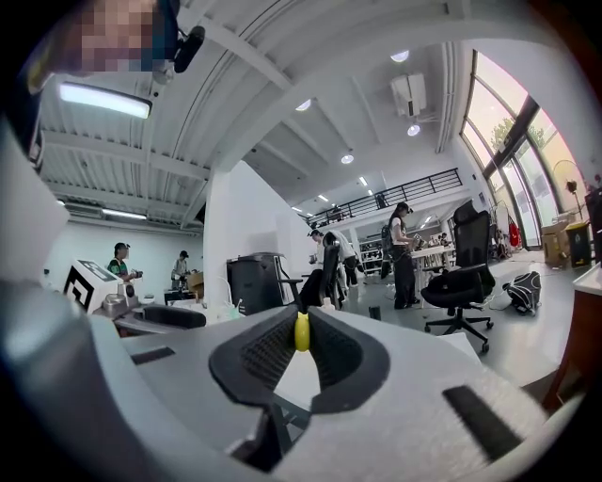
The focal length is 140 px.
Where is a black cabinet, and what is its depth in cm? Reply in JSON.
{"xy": [252, 280], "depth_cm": 148.9}
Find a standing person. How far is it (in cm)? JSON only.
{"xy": [403, 253], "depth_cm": 185.1}
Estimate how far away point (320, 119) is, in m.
4.317
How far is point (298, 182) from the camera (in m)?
7.285
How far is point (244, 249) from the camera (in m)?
2.693
